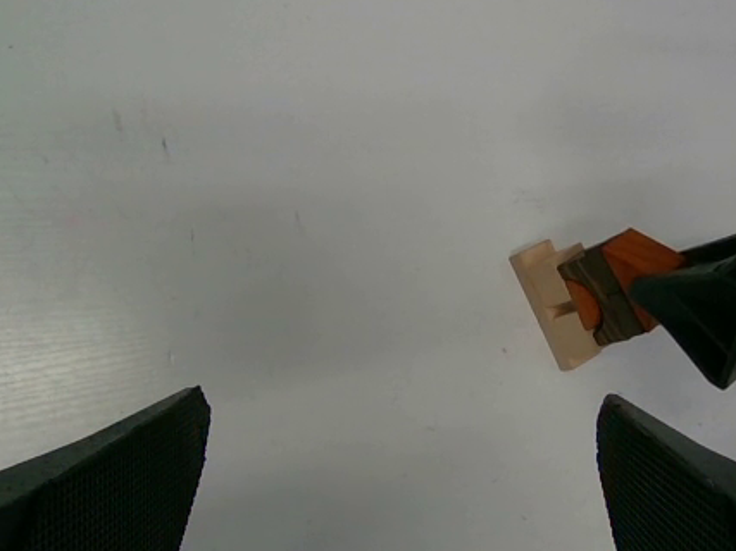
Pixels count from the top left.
Query: Taking 10 in as the threshold, is pixel x=104, y=272 beyond it from the camera? Return a boolean.
Result: true
Query: Could you estimate how far pixel x=583, y=379 is from the camera, in inches? Roughly is fine. Answer in a sentence.
Result: Its depth is about 19 in.
Query: Need the farther of pixel x=142, y=336 and pixel x=588, y=104 from the camera. Answer in a sentence.
Result: The farther one is pixel x=588, y=104.
Query: Find the distance between pixel x=9, y=501 and the camera. [inches] Roughly is fine. Tell me briefly.
Result: Looks like 3 in.
Query: Between pixel x=447, y=45 and pixel x=123, y=519, which is at greater depth? Answer in a sentence.
Result: That would be pixel x=447, y=45.
Query: What's the spatial distance between pixel x=104, y=272 and pixel x=9, y=501, in inches? Roughly is fine. Tell me briefly.
Result: Looks like 12 in.
Query: distance from pixel x=123, y=519 to pixel x=447, y=45, in inches? Roughly is fine. Tell me briefly.
Result: About 18 in, straight-line.
